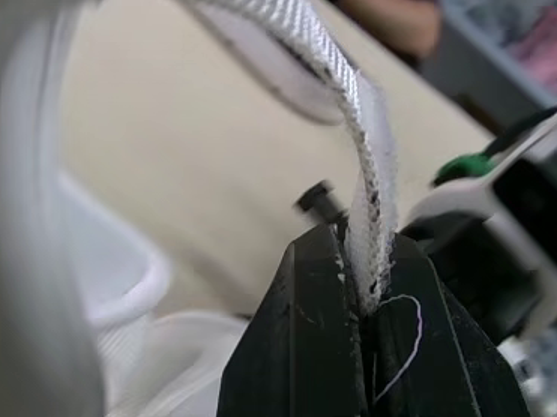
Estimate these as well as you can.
| estimated 3D distance, the point at (529,209) to the point at (358,251) | 11 cm. |
| sensor-to-point at (470,237) distance | 19 cm. |
| the point at (278,284) range from camera | 7 cm. |
| closer to viewer the point at (542,302) vs the point at (398,347) | The point at (398,347). |
| distance the point at (377,110) to the point at (542,302) | 14 cm. |
| camera depth of the point at (358,251) | 8 cm. |
| estimated 3D distance, the point at (470,237) to the point at (398,347) | 13 cm. |
| farther one between the point at (377,110) and the point at (529,209) | The point at (529,209). |
